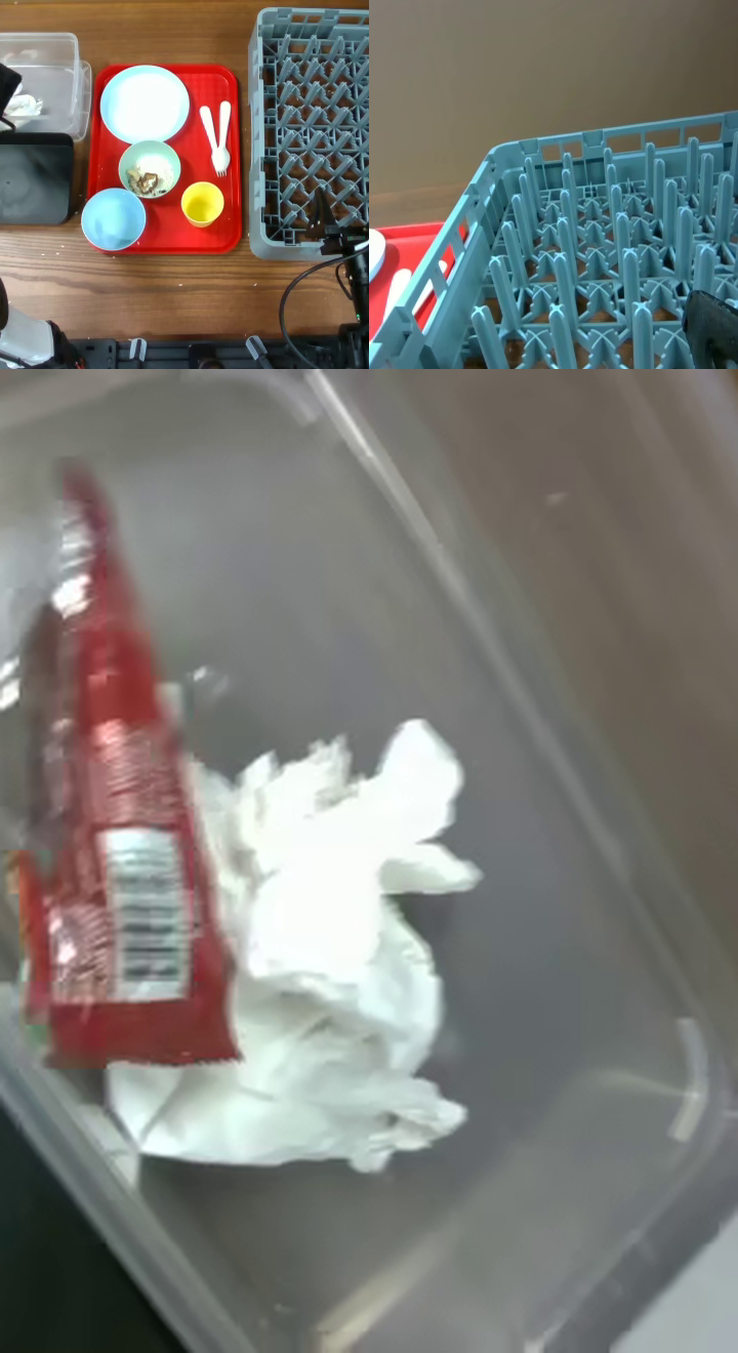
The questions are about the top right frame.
(1) Determine the axial distance between the fingertips and the red tray located at (396, 271).
(A) 10.6 inches
(B) 7.4 inches
Solution: A
(2) Operator question: is the red tray located at (396, 271) on the right of the gripper?
(A) No
(B) Yes
Solution: A
